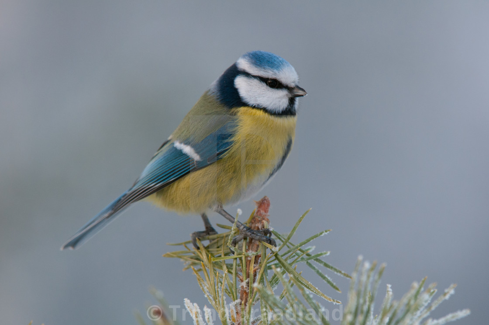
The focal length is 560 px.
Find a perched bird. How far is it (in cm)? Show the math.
Pixel: (219, 146)
Endpoints: (61, 248), (296, 74)
Apparent size = √((296 − 61)² + (248 − 74)²) = 292 px
Actual size ≈ 10.9 cm
Depth = focal length × actual size ÷ apparent size = 560 × 10.9 ÷ 292 = 20.9 cm
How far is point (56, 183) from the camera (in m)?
0.272
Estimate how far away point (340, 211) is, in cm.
28.1
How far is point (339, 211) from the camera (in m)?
0.280
